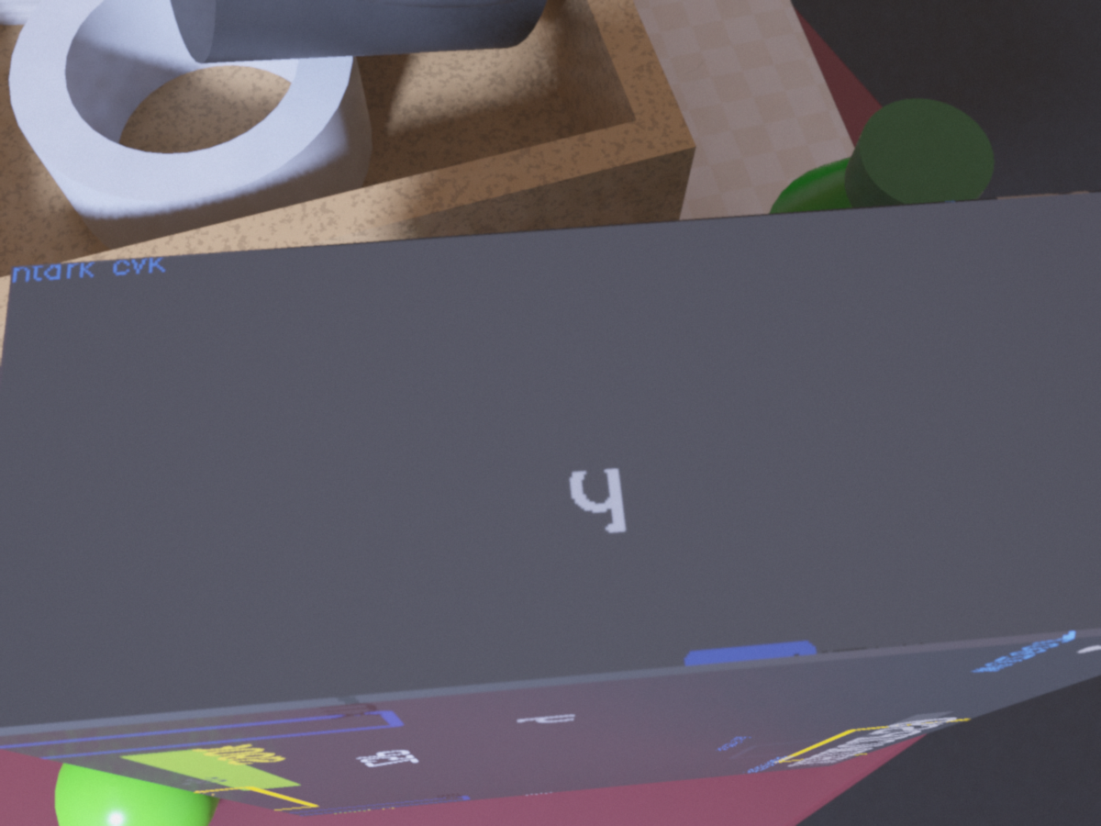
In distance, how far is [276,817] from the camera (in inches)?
12.52

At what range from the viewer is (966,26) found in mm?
1447

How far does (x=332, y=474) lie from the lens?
0.139 meters

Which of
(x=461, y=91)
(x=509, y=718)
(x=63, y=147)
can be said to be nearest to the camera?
(x=509, y=718)

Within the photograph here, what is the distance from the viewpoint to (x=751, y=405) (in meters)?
0.143

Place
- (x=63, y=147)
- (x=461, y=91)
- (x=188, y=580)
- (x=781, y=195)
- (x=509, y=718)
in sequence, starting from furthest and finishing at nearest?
(x=461, y=91) → (x=63, y=147) → (x=781, y=195) → (x=509, y=718) → (x=188, y=580)

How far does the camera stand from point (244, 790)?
0.726 feet

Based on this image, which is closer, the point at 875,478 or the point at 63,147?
the point at 875,478

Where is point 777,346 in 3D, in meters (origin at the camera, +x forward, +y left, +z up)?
(0.147, -0.031, 0.009)

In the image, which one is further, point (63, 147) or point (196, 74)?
point (196, 74)

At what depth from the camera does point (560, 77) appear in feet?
1.328

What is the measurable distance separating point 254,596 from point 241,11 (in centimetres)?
21.4

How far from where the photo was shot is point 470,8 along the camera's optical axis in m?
0.326

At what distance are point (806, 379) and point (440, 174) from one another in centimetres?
19.2

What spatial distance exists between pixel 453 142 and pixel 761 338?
280mm

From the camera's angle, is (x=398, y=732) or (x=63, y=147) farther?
(x=63, y=147)

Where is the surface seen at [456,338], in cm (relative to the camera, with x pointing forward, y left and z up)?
(14.6, 1.3, 1.0)

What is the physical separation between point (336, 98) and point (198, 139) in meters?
0.079

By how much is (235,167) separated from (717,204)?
0.559 ft

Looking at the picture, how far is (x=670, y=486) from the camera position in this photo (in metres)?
0.139

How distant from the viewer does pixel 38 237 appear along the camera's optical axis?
1.266 feet

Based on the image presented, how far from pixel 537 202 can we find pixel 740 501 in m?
0.198

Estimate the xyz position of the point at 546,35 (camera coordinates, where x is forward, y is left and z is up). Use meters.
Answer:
(0.408, 0.002, 0.141)
